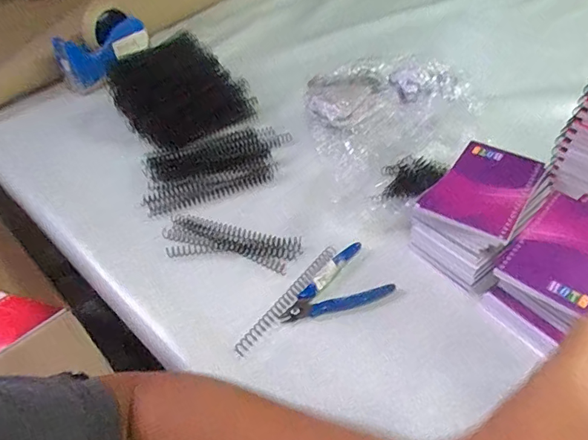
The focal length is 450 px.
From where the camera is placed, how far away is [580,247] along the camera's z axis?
15.93 inches

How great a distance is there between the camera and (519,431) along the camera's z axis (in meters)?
0.17

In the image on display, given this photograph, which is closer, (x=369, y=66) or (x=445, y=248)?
(x=445, y=248)

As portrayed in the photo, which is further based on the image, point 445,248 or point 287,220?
point 287,220

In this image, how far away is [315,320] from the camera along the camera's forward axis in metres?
0.45

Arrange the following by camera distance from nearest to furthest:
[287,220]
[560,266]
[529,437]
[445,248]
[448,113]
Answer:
1. [529,437]
2. [560,266]
3. [445,248]
4. [287,220]
5. [448,113]

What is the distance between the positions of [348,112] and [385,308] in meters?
0.28

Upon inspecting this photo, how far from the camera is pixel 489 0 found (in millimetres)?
988

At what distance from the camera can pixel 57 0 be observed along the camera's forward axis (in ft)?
2.86

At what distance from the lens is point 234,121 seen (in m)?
0.68

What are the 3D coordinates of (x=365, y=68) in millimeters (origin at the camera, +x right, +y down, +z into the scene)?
(100, -214, 642)

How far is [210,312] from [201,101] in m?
0.37

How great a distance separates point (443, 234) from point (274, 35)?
25.99 inches

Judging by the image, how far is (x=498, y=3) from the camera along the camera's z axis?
0.99m

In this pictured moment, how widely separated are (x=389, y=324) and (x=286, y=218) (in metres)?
0.17

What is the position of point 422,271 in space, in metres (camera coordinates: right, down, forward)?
(0.136, 0.055, 0.482)

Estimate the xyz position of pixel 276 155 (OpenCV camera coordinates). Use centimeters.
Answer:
(-2.4, -9.1, 63.4)

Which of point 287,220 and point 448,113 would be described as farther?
point 448,113

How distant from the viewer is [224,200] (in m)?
0.58

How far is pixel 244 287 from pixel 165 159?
0.25 meters

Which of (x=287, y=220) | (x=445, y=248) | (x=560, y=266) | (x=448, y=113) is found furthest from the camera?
(x=448, y=113)

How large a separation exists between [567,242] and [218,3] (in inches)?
34.08

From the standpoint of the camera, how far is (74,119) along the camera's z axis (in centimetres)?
74.3
